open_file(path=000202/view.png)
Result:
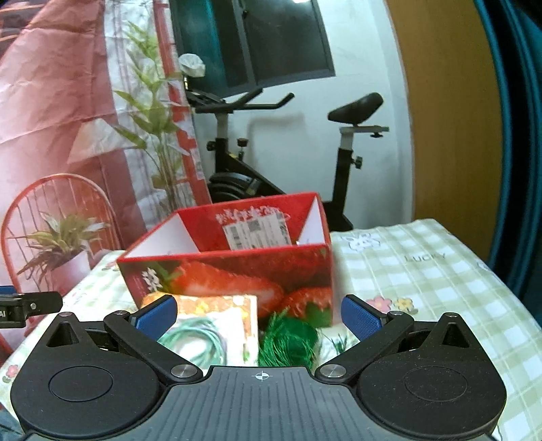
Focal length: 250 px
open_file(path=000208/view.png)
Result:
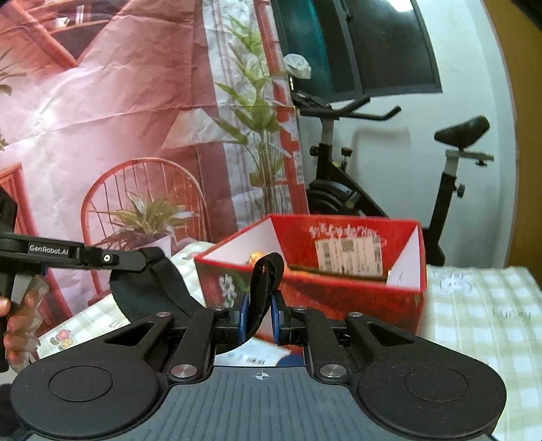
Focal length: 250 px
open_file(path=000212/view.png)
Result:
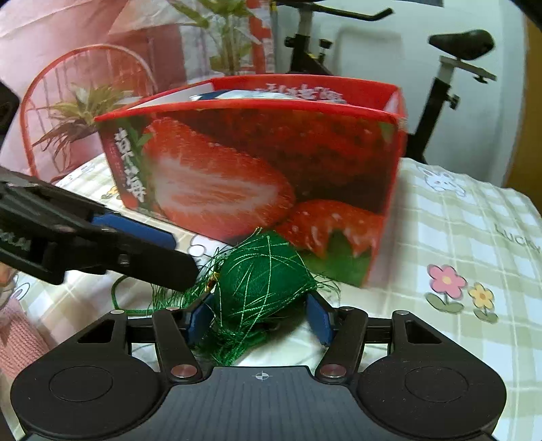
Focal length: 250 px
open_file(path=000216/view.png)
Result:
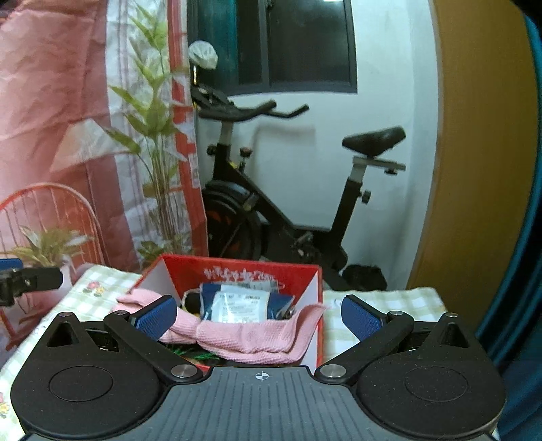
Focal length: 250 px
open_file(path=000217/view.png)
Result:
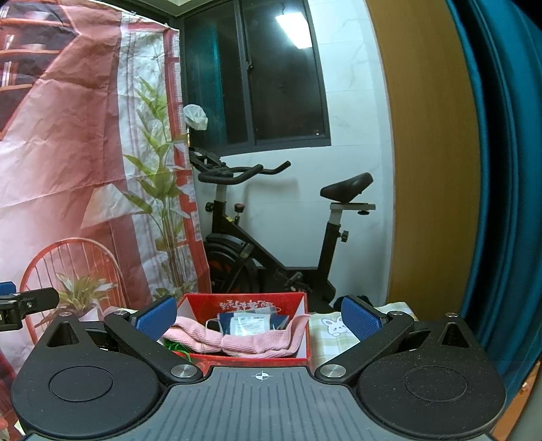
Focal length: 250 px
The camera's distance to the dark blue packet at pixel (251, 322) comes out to 0.541 m.
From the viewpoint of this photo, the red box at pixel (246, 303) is 0.609 m away.
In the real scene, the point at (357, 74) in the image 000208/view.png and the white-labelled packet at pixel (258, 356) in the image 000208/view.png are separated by 1.526 m, point to point.
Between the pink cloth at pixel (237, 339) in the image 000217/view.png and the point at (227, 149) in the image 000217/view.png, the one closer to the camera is the pink cloth at pixel (237, 339) in the image 000217/view.png.
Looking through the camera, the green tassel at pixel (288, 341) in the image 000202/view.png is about 0.258 m away.
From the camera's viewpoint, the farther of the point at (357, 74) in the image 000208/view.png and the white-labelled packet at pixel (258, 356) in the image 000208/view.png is the point at (357, 74) in the image 000208/view.png.
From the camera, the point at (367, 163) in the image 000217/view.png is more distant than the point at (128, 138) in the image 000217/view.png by 0.409 m.
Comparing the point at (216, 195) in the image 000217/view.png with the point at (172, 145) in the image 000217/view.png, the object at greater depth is the point at (216, 195) in the image 000217/view.png.
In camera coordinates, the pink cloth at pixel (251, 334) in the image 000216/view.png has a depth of 0.337 m.
